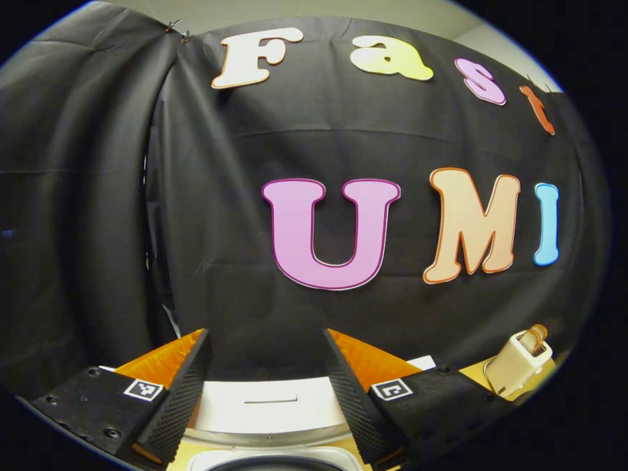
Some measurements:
point x=180, y=157 depth value	44 centimetres
point x=156, y=198 distance from viewpoint	42 centimetres
3D dist point x=180, y=157 to point x=141, y=77	31 centimetres
point x=382, y=73 to point x=249, y=151 straight line	43 centimetres
estimated depth of point x=359, y=109	44 centimetres
depth of point x=382, y=73	42 centimetres
depth to point x=141, y=77	32 centimetres
